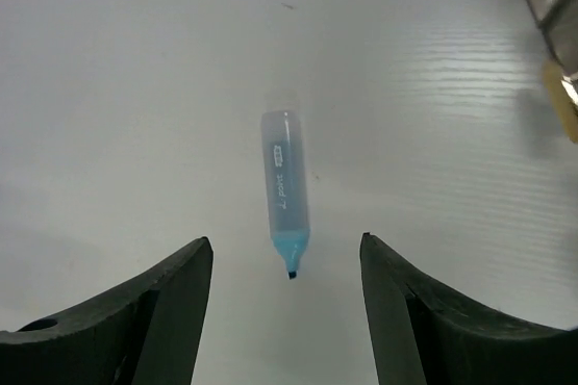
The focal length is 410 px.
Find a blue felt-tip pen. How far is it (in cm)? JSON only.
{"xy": [280, 125], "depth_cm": 25.7}
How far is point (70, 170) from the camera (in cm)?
32.1
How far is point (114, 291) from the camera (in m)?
0.095
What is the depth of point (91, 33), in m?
0.305
